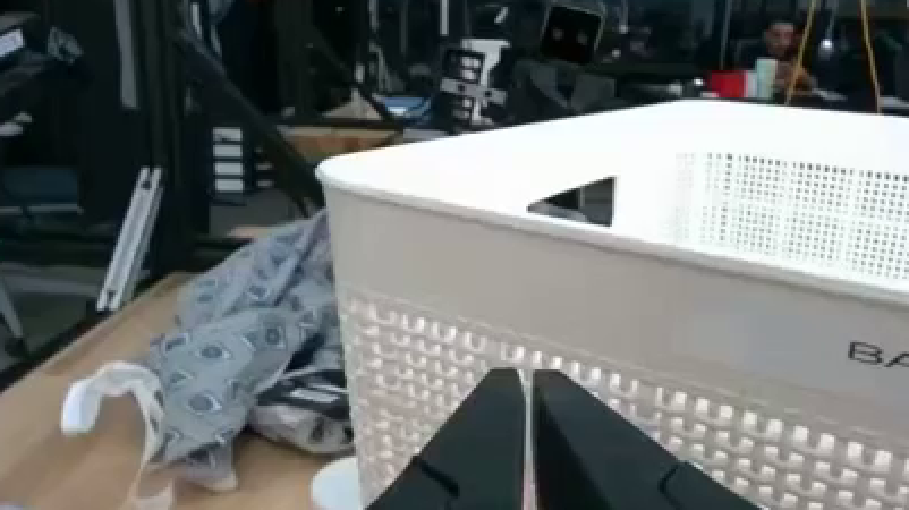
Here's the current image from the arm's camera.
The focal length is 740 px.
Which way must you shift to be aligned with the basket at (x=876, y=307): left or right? Right.
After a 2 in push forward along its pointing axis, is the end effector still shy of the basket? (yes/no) No.
